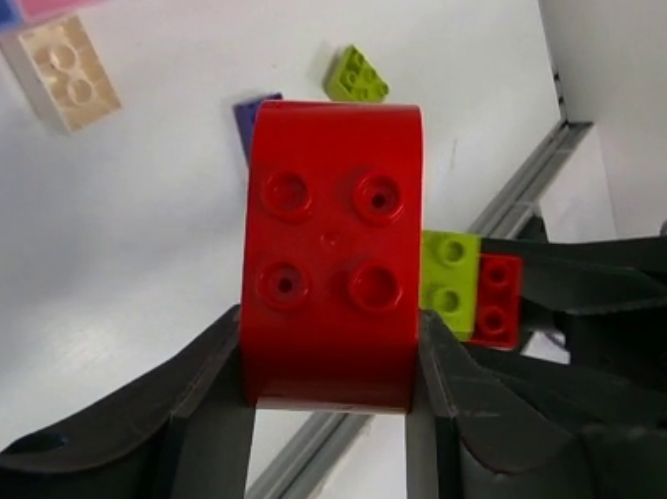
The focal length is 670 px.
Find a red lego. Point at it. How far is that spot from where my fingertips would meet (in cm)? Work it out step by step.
Where the fingertips would meet: pixel (321, 324), depth ≈ 14.9 cm
Red lego: pixel (332, 251), depth ≈ 11.9 cm
Ahead = object depth - fingertip depth = 11.9 - 14.9 = -3.0 cm
Right of the fingertips ≈ 0.3 cm
Down from the fingertips ≈ -1.6 cm
Distance = sqrt(ahead^2 + right^2 + down^2) = sqrt((-3.0)^2 + 0.3^2 + (-1.6)^2) = 3.4 cm
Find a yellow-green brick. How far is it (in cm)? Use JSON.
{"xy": [447, 252], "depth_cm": 21.3}
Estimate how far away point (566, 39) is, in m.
0.77
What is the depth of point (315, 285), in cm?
11.8
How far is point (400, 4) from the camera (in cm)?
51.4
